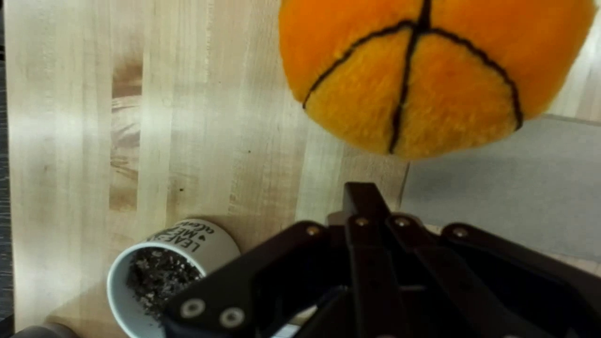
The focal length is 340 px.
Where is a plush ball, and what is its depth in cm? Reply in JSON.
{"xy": [432, 74], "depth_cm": 12.3}
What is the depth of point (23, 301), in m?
0.331
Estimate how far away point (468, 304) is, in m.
0.079
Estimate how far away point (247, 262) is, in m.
0.101
